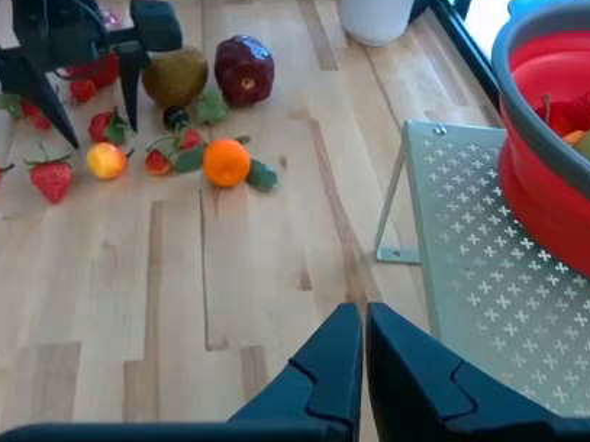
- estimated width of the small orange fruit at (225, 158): 42 mm.
